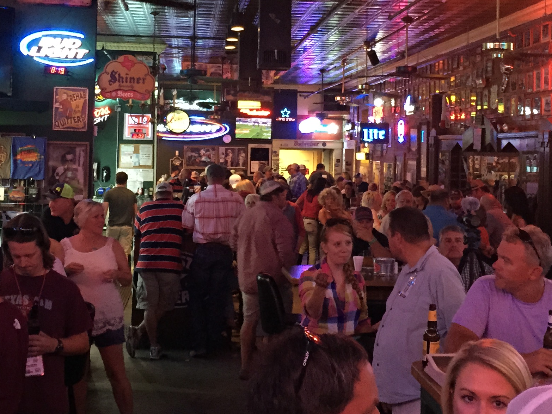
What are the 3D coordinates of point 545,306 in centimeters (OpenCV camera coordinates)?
(126, 46, 410)

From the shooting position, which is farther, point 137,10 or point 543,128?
point 137,10

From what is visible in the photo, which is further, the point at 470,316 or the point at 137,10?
the point at 137,10

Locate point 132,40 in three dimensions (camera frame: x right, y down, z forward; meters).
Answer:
(-3.91, -4.53, 22.94)

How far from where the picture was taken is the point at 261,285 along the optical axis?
286 inches

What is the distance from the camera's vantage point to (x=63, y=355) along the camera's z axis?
4.64m

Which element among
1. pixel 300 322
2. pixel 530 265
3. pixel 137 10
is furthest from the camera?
pixel 137 10

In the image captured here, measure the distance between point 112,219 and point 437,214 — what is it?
4.39 metres

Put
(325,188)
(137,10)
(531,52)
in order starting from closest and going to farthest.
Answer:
(325,188)
(531,52)
(137,10)

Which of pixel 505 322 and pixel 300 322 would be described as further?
pixel 300 322

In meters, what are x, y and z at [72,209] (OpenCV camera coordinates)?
(-2.16, 0.02, 9.10)

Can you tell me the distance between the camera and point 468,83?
742 inches

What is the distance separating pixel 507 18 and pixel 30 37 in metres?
9.44

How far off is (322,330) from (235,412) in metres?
1.94

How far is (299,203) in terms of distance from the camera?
14.1 metres

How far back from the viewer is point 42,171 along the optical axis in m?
11.8

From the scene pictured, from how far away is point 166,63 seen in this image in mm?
27252

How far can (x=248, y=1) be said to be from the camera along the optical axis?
16.1 metres

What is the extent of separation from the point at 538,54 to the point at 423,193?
2813 mm

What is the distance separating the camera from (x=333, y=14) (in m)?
16.7

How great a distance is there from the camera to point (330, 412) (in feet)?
6.38

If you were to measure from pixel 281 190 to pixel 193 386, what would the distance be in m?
2.20

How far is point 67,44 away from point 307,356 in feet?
33.7
